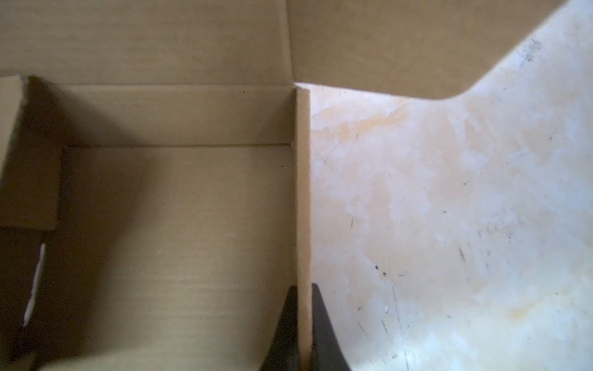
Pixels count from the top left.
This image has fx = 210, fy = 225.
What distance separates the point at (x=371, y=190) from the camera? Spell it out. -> Thirteen centimetres.
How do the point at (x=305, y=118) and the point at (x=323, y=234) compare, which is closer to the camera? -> The point at (x=305, y=118).
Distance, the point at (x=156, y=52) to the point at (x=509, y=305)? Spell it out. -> Twenty centimetres.
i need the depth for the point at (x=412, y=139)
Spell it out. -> Fourteen centimetres.
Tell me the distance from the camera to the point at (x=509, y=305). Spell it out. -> Twelve centimetres.
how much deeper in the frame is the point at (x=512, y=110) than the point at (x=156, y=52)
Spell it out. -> Eight centimetres.
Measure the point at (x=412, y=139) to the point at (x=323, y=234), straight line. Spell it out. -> Eight centimetres.
